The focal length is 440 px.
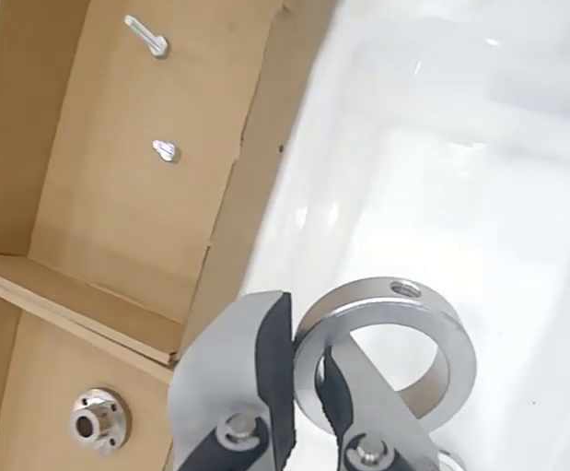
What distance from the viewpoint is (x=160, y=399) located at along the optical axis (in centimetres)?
33.9

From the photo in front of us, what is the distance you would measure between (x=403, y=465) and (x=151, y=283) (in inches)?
12.18

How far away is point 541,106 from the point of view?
0.282 metres

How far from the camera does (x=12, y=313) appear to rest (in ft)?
1.283

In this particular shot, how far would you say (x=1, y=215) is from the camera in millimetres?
374

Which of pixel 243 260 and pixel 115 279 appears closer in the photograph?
pixel 243 260

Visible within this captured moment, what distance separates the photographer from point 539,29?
28.9 centimetres

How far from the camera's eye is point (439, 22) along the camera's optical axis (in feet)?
1.017

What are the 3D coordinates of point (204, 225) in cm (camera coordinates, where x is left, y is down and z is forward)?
(6.1, -0.7, 34.7)

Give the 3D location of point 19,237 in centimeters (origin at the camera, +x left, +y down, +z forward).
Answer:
(22.9, 0.1, 39.2)

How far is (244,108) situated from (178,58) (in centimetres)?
6.8

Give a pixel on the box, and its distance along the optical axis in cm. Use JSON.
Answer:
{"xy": [270, 149], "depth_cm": 30.8}

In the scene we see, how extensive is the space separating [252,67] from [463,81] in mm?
145

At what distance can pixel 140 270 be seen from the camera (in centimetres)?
36.2

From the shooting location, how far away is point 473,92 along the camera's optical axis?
29.8 centimetres

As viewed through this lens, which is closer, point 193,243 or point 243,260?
point 243,260

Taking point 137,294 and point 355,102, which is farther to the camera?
point 137,294

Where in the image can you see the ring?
(375, 298)

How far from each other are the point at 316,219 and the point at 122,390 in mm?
212
